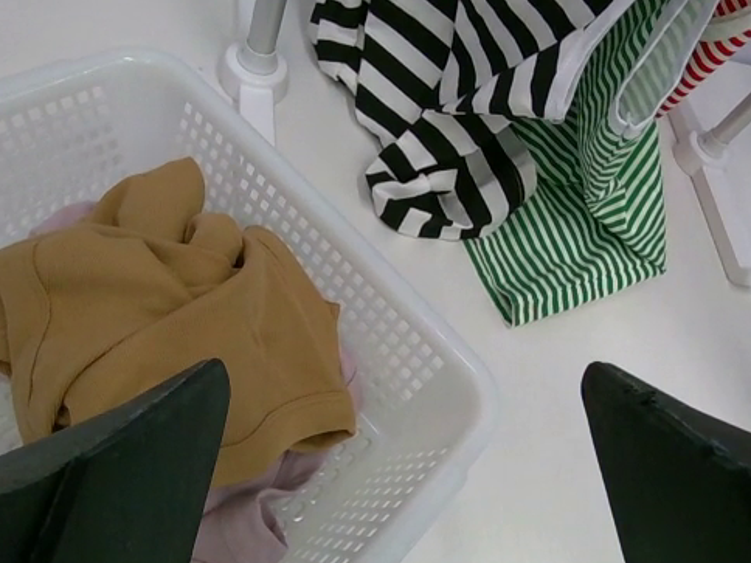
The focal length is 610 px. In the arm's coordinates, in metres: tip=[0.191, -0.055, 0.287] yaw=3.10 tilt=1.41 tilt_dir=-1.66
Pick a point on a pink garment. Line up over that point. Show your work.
Pink garment: at (241, 537)
Spot straight below the gripper: (278, 529)
Error right in the picture ≈ -0.021 m
Error up in the picture ≈ -0.006 m
Picture right, in the arm's axes = (cos(yaw), sin(yaw)) = (cos(3.10), sin(3.10)) = (-0.999, 0.042)
Picture up, in the arm's axes = (-sin(yaw), cos(yaw)) = (-0.042, -0.999)
Move = error right × picture right + error up × picture up = -0.021 × (-0.999, 0.042) + (-0.006) × (-0.042, -0.999) = (0.021, 0.005) m
New position = tip + move = (0.191, -0.055) + (0.021, 0.005) = (0.212, -0.050) m
Length of the move = √(0.021² + 0.005²) = 0.022 m
Lined up already (within 0.02 m)? 0.022 ≥ 0.02, so no
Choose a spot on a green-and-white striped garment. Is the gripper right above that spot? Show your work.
Green-and-white striped garment: at (587, 238)
Spot straight below the gripper: (278, 529)
Error right in the picture ≈ 0.240 m
Error up in the picture ≈ 0.264 m
Picture right, in the arm's axes = (cos(yaw), sin(yaw)) = (cos(3.10), sin(3.10)) = (-0.999, 0.042)
Picture up, in the arm's axes = (-sin(yaw), cos(yaw)) = (-0.042, -0.999)
Move = error right × picture right + error up × picture up = 0.240 × (-0.999, 0.042) + 0.264 × (-0.042, -0.999) = (-0.251, -0.254) m
New position = tip + move = (0.191, -0.055) + (-0.251, -0.254) = (-0.060, -0.309) m
Length of the move = √((-0.251)² + (-0.254)²) = 0.357 m
Lined up (within 0.02 m)? 0.357 ≥ 0.02, so no
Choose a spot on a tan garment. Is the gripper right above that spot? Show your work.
Tan garment: at (107, 304)
Spot straight below the gripper: (278, 529)
Error right in the picture ≈ -0.102 m
Error up in the picture ≈ 0.080 m
Picture right, in the arm's axes = (cos(yaw), sin(yaw)) = (cos(3.10), sin(3.10)) = (-0.999, 0.042)
Picture up, in the arm's axes = (-sin(yaw), cos(yaw)) = (-0.042, -0.999)
Move = error right × picture right + error up × picture up = -0.102 × (-0.999, 0.042) + 0.080 × (-0.042, -0.999) = (0.099, -0.084) m
New position = tip + move = (0.191, -0.055) + (0.099, -0.084) = (0.290, -0.139) m
Length of the move = √(0.099² + (-0.084)²) = 0.130 m
Lined up (within 0.02 m)? 0.130 ≥ 0.02, so no
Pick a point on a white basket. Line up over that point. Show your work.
White basket: at (34, 141)
Spot straight below the gripper: (278, 529)
Error right in the picture ≈ -0.185 m
Error up in the picture ≈ 0.213 m
Picture right, in the arm's axes = (cos(yaw), sin(yaw)) = (cos(3.10), sin(3.10)) = (-0.999, 0.042)
Picture up, in the arm's axes = (-sin(yaw), cos(yaw)) = (-0.042, -0.999)
Move = error right × picture right + error up × picture up = -0.185 × (-0.999, 0.042) + 0.213 × (-0.042, -0.999) = (0.176, -0.221) m
New position = tip + move = (0.191, -0.055) + (0.176, -0.221) = (0.367, -0.276) m
Length of the move = √(0.176² + (-0.221)²) = 0.283 m
Lined up already (within 0.02 m)? 0.283 ≥ 0.02, so no
